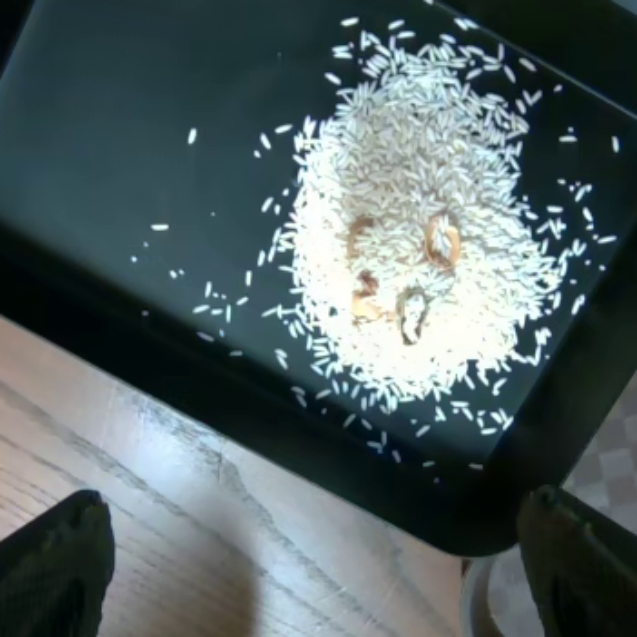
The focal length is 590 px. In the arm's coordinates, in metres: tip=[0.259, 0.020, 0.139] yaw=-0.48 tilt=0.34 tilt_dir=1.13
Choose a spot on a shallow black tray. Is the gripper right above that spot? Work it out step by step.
Shallow black tray: at (19, 216)
Where the gripper would land: (313, 352)
Error right in the picture ≈ -0.122 m
Error up in the picture ≈ 0.055 m
Picture right, in the arm's axes = (cos(yaw), sin(yaw)) = (cos(-0.48), sin(-0.48)) = (0.887, -0.462)
Picture up, in the arm's axes = (-sin(yaw), cos(yaw)) = (0.462, 0.887)
Move = error right × picture right + error up × picture up = -0.122 × (0.887, -0.462) + 0.055 × (0.462, 0.887) = (-0.083, 0.105) m
Target = tip + move = (0.259, 0.020) + (-0.083, 0.105) = (0.176, 0.125) m
Length of the move = √((-0.083)² + 0.105²) = 0.134 m
Lined up (within 0.02 m)? 0.134 ≥ 0.02, so no
